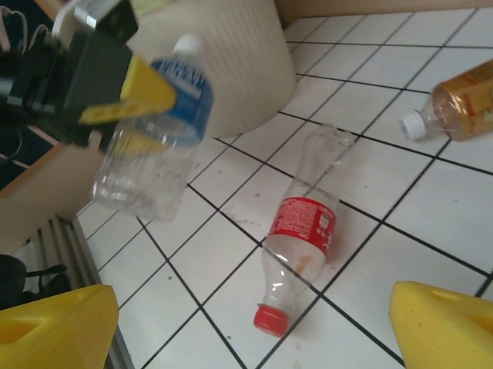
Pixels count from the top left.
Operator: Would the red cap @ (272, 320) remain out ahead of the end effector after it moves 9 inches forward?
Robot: Nope
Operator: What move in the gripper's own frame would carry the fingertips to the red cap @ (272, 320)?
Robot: It's 20 millimeters right, 146 millimeters down and 114 millimeters forward.
